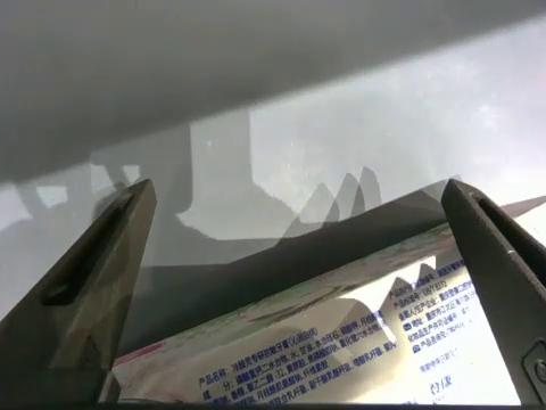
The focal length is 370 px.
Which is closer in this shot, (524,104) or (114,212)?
(114,212)

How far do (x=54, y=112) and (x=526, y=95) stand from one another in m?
0.234

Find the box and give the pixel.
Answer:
(364, 342)

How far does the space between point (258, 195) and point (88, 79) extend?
0.087 metres

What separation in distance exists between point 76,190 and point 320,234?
10.1 centimetres

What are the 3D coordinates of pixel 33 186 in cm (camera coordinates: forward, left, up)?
(14.5, 9.2, 0.7)

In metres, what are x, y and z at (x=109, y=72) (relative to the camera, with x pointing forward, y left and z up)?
(0.162, 0.070, 0.057)

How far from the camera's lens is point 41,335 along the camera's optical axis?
71mm

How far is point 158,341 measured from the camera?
141mm

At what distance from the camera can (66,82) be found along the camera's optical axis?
15.7 cm

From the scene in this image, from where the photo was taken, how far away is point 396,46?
196 millimetres

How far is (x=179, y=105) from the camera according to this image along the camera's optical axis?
16.4 centimetres

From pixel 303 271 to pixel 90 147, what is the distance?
0.102 m

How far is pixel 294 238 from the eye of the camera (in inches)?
6.36

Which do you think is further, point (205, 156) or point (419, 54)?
point (419, 54)

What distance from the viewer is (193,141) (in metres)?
0.162

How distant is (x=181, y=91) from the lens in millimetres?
166

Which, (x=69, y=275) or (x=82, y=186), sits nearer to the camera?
(x=69, y=275)
